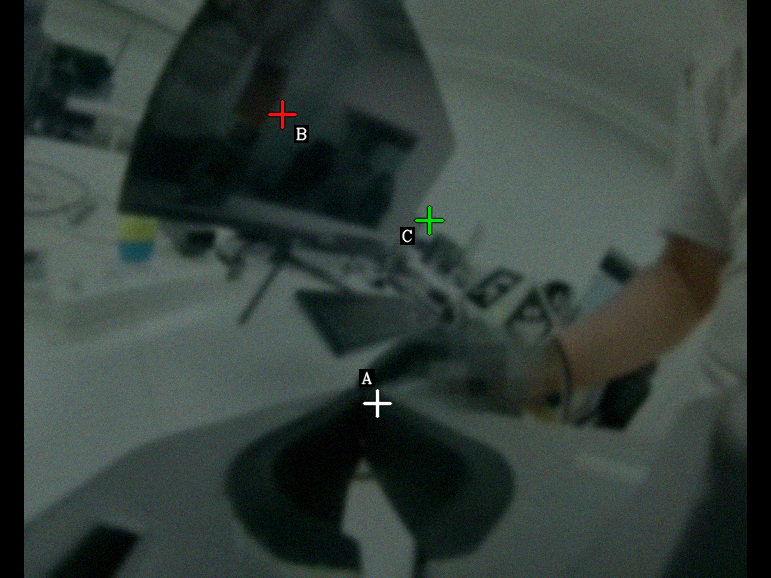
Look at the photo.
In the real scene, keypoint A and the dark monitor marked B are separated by 11 in, point to point.
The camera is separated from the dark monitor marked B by 8 in.
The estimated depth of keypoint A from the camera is 4 in.
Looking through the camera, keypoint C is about 99 in away.
